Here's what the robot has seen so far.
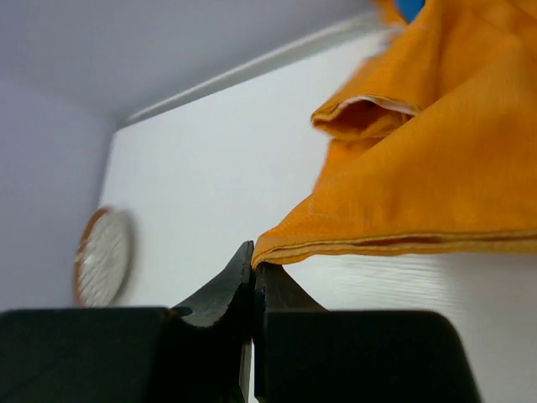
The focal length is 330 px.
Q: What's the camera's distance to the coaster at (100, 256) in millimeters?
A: About 693 millimeters.
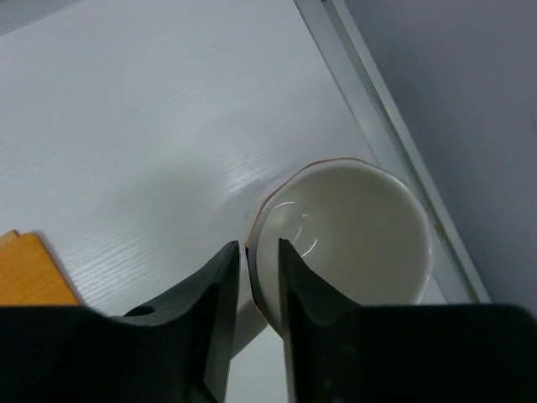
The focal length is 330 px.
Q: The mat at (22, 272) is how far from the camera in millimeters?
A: About 220 millimeters.
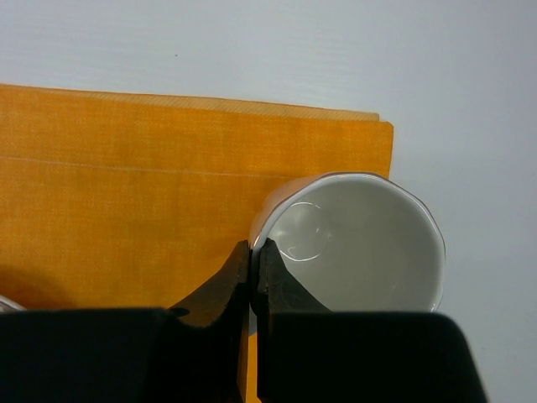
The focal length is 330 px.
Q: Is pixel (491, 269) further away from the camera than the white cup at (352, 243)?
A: Yes.
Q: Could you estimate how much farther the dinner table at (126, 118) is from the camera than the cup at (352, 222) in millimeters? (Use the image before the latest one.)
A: About 63 millimeters.
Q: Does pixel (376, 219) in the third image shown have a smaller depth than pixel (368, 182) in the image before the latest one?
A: No.
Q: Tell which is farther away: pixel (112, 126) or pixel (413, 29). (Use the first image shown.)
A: Pixel (112, 126).
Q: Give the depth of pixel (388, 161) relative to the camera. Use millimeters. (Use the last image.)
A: About 262 millimeters.
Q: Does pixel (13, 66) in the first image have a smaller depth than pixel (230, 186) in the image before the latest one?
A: No.
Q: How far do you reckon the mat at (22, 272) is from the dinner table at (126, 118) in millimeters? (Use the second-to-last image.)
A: About 125 millimeters.
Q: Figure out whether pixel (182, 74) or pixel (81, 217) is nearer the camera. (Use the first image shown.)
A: Pixel (182, 74).
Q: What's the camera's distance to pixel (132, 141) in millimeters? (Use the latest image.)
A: About 232 millimeters.
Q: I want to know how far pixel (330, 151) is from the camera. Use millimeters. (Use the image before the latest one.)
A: About 265 millimeters.
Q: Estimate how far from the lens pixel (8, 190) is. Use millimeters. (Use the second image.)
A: About 220 millimeters.
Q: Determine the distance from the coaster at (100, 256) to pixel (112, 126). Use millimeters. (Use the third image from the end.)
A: About 317 millimeters.
